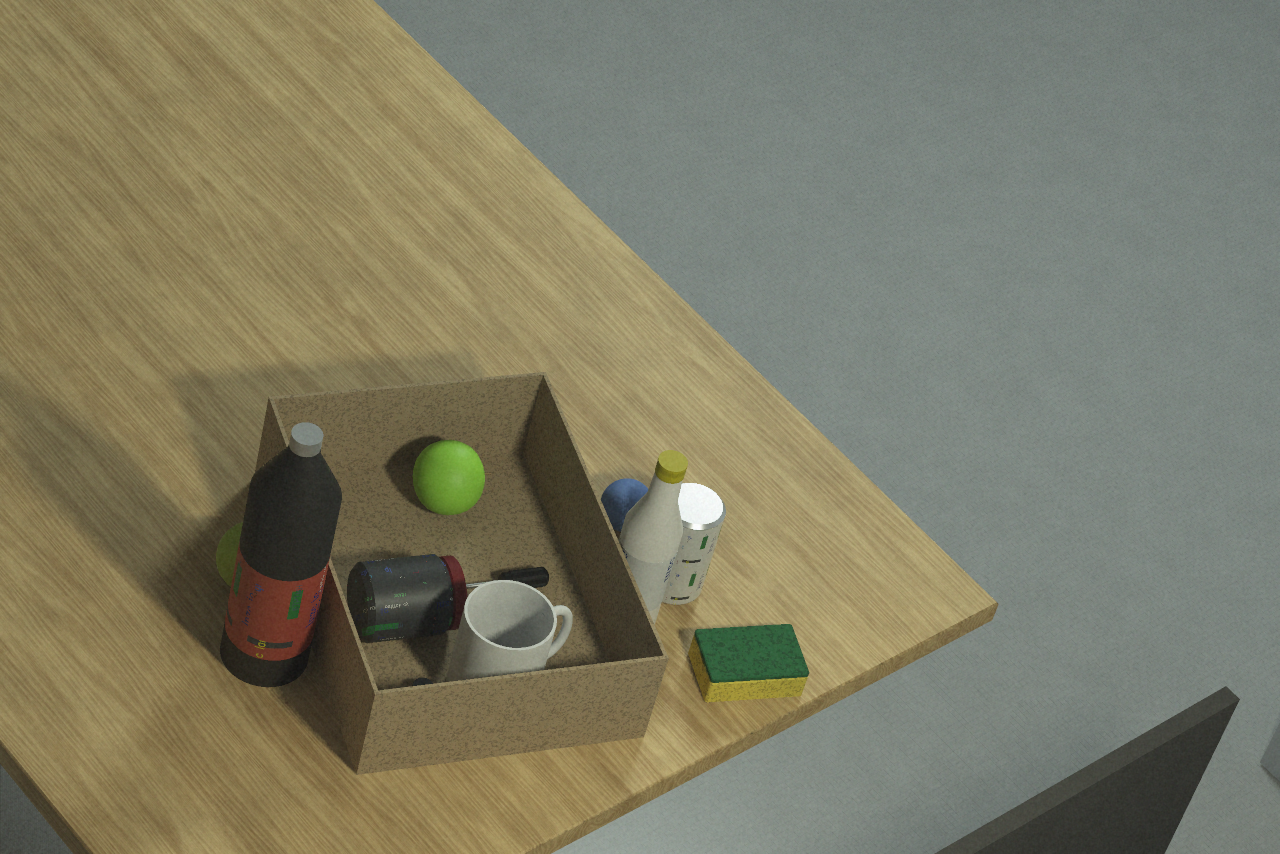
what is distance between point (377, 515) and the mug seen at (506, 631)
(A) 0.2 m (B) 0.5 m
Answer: (A) 0.2 m
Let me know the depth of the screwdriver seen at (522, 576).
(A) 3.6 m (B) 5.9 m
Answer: (A) 3.6 m
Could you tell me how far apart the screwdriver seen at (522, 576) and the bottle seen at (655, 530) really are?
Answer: 0.2 m
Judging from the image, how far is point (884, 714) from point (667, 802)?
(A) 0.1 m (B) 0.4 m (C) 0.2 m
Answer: (B) 0.4 m
